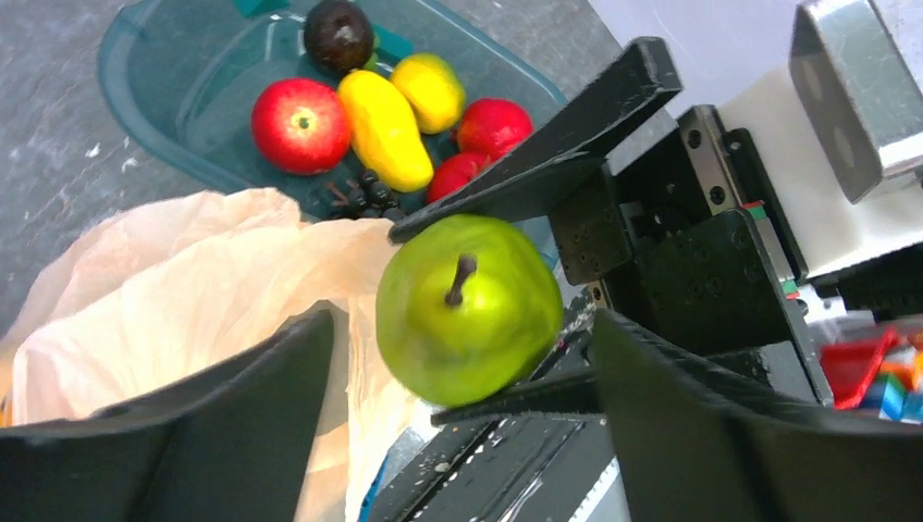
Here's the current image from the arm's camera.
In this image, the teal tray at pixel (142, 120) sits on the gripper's left.
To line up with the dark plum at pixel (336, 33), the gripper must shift left.
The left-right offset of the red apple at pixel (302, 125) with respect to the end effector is 0.123 meters left.
